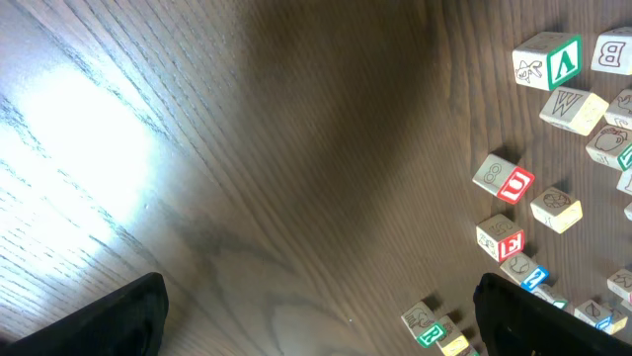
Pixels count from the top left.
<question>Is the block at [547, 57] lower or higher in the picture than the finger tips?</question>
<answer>higher</answer>
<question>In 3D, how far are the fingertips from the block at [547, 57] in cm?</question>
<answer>24.3 cm</answer>
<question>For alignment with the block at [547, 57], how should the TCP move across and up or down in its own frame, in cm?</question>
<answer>right by 16.5 cm; up by 5.0 cm</answer>
